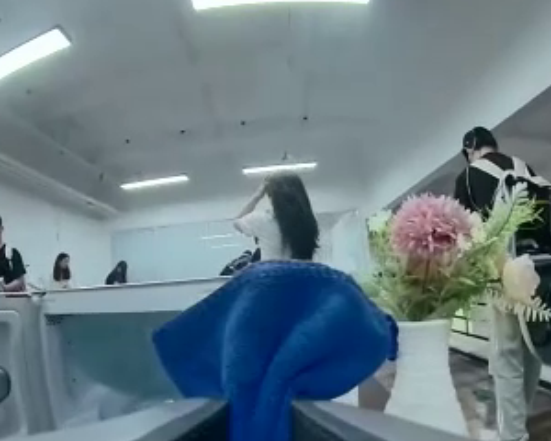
Estimate depth: the cloth at column 265, row 383. Reply in plain English.
From where the picture was taken, the cloth at column 265, row 383 is about 0.3 feet away.
Pixel column 155, row 223: less than 40 feet from camera? Reply YES or NO.
YES
Which object has the greater depth, pixel column 252, row 10 or pixel column 131, row 199? Reply in plain English.
Of pixel column 252, row 10 and pixel column 131, row 199, the one with the larger depth is pixel column 131, row 199.
Guess how far pixel column 67, row 125 is from the lens. Reply in plain English.
From the viewpoint of this photo, pixel column 67, row 125 is 12.1 feet away.
Could you work out the distance between pixel column 252, row 10 and pixel column 155, row 223? Reply in plain English.
The distance of pixel column 252, row 10 from pixel column 155, row 223 is about 13.3 feet.
